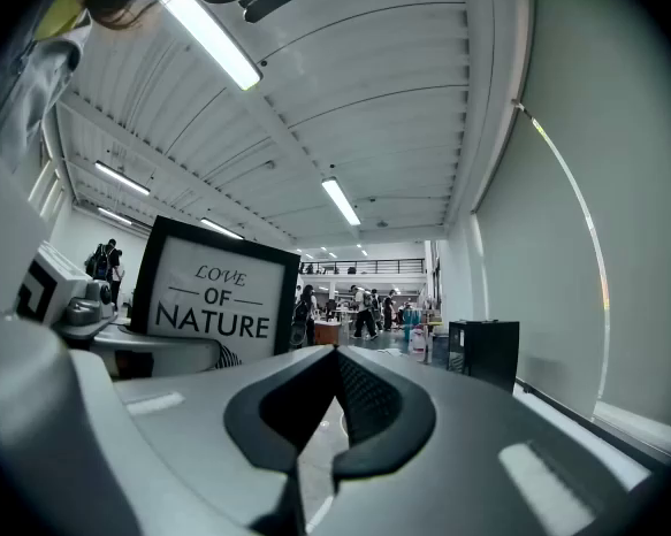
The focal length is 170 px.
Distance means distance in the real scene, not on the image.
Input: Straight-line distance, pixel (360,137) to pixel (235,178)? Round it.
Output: 2.1 m.
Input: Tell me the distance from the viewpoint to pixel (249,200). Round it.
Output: 3.0 m.
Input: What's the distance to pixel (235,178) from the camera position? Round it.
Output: 2.4 m.
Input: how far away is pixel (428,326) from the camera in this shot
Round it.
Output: 3.3 m.
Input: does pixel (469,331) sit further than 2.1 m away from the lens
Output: No.
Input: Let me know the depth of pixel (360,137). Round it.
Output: 1.6 m.
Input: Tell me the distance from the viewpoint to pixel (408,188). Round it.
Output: 2.4 m.
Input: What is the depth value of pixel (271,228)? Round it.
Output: 4.1 m.
